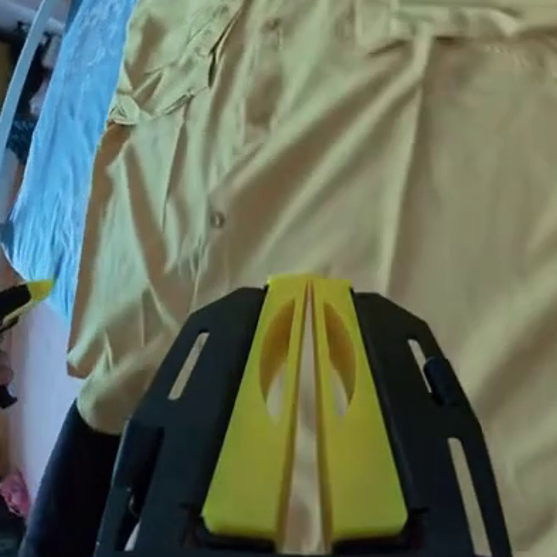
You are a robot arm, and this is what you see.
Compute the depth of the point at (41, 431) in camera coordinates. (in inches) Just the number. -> 88.0
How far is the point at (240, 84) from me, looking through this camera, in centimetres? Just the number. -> 34.5
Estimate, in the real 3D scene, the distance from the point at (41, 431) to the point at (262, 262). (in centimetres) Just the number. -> 266.2
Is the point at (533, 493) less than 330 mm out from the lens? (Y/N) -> Y
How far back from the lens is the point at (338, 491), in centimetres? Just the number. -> 6.3
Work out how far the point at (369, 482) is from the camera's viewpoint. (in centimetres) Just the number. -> 6.4
